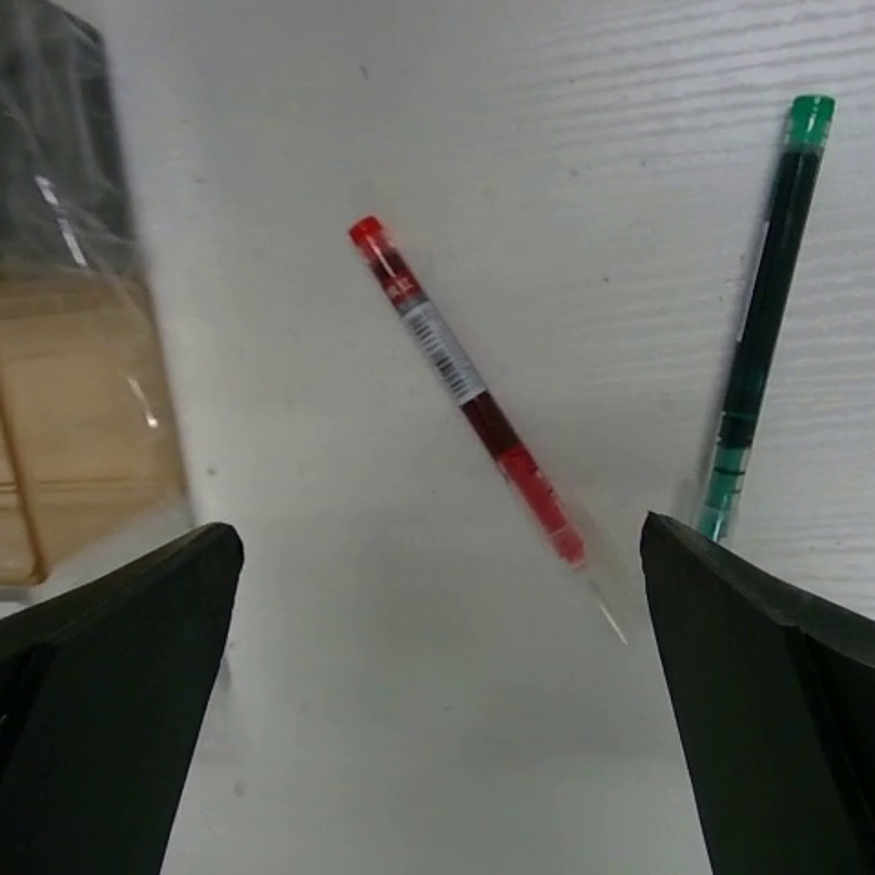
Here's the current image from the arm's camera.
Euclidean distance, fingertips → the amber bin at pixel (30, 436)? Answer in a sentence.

The gap from the gripper tips to the amber bin is around 0.107 meters.

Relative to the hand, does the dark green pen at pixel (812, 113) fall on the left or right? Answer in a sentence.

Aligning the TCP with the dark green pen at pixel (812, 113) requires a shift to the right.

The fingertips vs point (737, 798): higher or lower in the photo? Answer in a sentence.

The fingertips are higher in the photo.

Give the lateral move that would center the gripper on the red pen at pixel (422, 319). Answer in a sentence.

In the left-right direction, the red pen at pixel (422, 319) is displaced from the claw by 0.006 meters to the left.

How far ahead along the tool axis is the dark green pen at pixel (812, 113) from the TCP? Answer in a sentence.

Only counting the approach direction, the dark green pen at pixel (812, 113) is forward of the fingertip plane by 0.084 meters.

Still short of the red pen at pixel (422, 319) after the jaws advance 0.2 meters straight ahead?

no

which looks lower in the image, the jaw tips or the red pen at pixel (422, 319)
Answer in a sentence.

The jaw tips are lower in the image.

